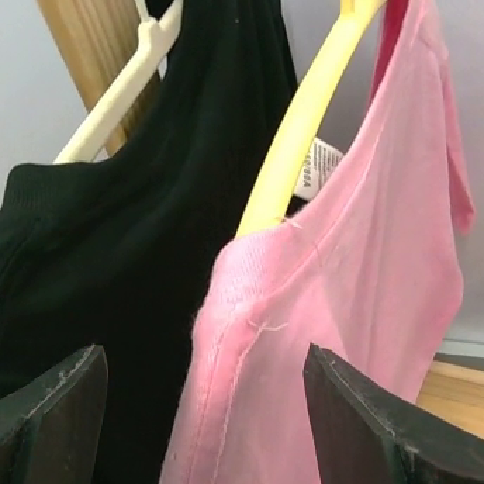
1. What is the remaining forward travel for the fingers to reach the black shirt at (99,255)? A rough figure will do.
2 inches.
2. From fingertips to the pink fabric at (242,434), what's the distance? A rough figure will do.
1 inch.
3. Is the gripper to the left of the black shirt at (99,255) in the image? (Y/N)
N.
